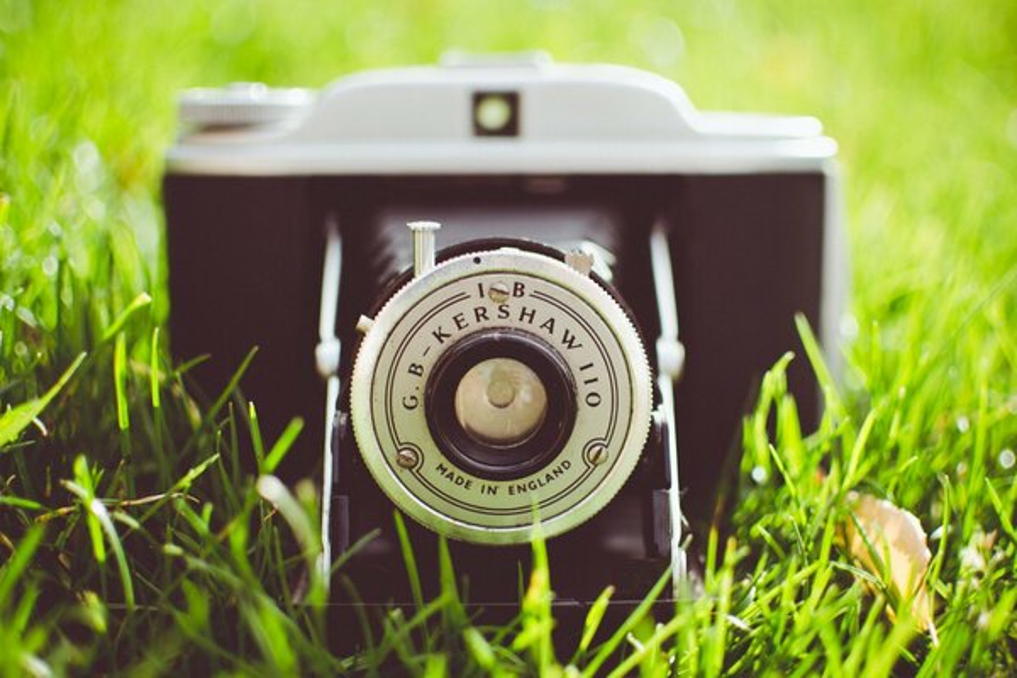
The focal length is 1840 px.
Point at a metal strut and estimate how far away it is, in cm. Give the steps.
Position in the image: (666, 383)
Edge pixels: (660, 221), (677, 597)
Apparent size = √((677 - 660)² + (597 - 221)²) = 376 px
Real size ≈ 7.7 cm
Distance = focal length × real size / apparent size = 1840 × 7.7 / 376 = 37.7 cm
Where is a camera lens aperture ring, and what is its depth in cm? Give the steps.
Position in the image: (534, 363)
Edge pixels: (351, 417), (650, 377)
Apparent size = √((650 - 351)² + (417 - 377)²) = 302 px
Real size ≈ 5.5 cm
Distance = focal length × real size / apparent size = 1840 × 5.5 / 302 = 33.5 cm
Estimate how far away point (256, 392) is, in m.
0.400
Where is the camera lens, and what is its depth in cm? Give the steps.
Position in the image: (500, 404)
Edge pixels: (458, 465), (544, 341)
Apparent size = √((544 - 458)² + (465 - 341)²) = 151 px
Real size ≈ 2.8 cm
Distance = focal length × real size / apparent size = 1840 × 2.8 / 151 = 34.1 cm
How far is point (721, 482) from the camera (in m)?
0.393
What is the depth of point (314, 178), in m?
0.393
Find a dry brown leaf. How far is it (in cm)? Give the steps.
Position in the image: (892, 553)
Edge pixels: (856, 492), (936, 643)
Apparent size = √((936 - 856)² + (643 - 492)²) = 171 px
Real size ≈ 3.3 cm
Distance = focal length × real size / apparent size = 1840 × 3.3 / 171 = 35.5 cm
